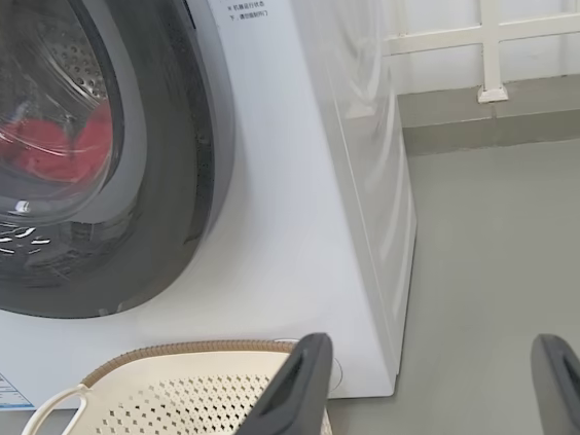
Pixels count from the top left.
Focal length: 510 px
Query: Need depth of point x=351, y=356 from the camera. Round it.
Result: about 56 centimeters
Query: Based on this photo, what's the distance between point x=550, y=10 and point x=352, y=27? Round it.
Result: about 80 centimeters
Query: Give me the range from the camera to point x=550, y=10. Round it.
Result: about 109 centimeters
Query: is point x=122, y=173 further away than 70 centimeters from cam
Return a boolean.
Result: false
